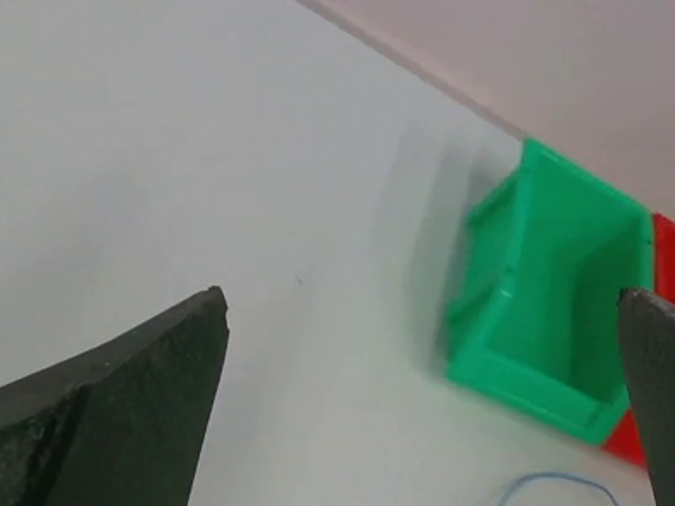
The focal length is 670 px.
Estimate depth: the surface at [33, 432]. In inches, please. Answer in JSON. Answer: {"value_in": 3.3}
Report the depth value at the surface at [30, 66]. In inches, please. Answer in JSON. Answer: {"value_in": 17.0}
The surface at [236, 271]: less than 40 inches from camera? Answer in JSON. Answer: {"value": true}
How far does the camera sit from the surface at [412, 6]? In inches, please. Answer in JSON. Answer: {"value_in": 22.3}
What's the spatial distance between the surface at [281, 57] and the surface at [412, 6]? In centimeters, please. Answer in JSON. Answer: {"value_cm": 13.3}
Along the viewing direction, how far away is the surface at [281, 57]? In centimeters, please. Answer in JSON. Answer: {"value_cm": 51.6}
